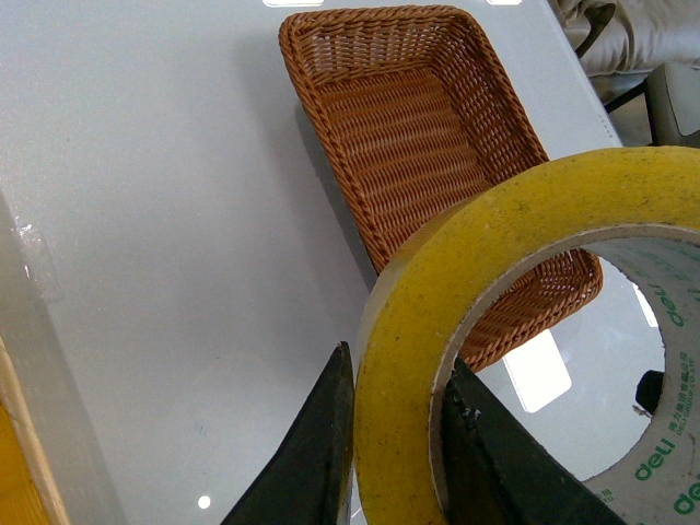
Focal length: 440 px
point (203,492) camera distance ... 12.0 inches
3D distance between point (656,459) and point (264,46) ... 17.8 inches
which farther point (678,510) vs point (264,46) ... point (264,46)
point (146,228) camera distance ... 13.5 inches
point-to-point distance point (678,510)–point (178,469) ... 11.5 inches
